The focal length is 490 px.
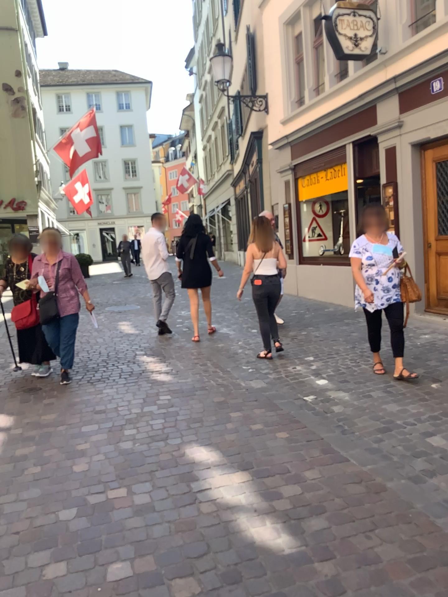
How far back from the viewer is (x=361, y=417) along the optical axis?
11.8 ft

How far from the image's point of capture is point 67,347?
16.0ft

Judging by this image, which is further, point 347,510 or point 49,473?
point 49,473

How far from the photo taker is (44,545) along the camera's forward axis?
7.38ft

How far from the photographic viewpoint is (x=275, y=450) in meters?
3.12

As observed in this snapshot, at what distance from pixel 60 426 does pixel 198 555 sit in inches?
75.4

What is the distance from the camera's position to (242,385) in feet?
14.9

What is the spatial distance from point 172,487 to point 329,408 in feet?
5.21

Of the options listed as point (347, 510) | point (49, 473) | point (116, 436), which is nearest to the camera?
point (347, 510)

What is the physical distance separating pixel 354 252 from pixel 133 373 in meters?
2.46

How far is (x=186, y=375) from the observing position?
15.9ft

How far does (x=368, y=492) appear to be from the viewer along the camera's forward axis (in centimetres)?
258

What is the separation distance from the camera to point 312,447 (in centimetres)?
314

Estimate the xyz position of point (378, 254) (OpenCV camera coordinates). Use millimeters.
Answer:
(1344, -374, 4340)

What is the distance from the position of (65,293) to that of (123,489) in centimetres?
263

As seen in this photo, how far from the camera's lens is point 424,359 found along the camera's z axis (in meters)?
4.62

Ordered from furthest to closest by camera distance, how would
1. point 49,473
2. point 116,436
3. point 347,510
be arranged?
point 116,436, point 49,473, point 347,510

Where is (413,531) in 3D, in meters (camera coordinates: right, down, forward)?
(0.84, 1.05, 2.22)

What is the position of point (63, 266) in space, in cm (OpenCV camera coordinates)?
(-161, -31, 492)

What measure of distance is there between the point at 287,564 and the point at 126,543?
72 cm

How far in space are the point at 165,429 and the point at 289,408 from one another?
100cm

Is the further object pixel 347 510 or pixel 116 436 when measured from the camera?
pixel 116 436
